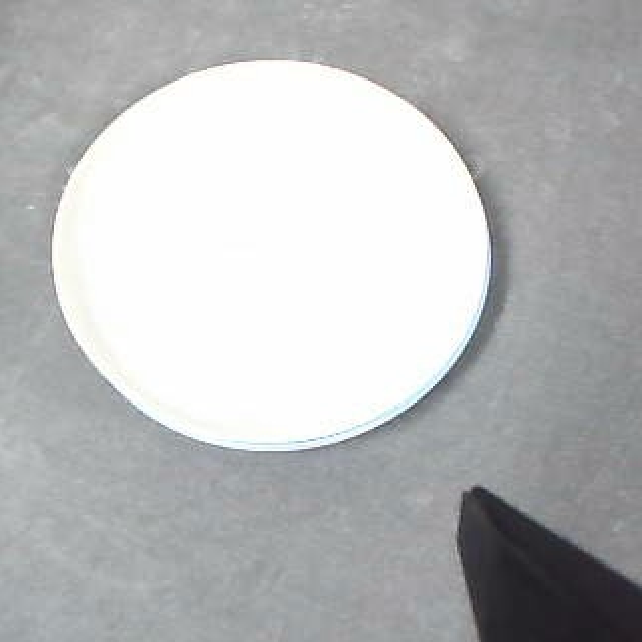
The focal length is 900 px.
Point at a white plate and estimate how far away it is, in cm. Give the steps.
Pixel: (274, 244)
Edge pixels: (83, 349), (459, 161)
Size in pixels = √((459 − 83)² + (349 − 161)²) = 420 px
Real size ≈ 20.1 cm
Distance from the camera = focal length × real size ÷ size in pixels = 900 × 20.1 ÷ 420 = 43.1 cm
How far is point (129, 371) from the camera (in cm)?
42.4
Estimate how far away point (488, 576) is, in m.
0.110
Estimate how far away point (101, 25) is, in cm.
54.2
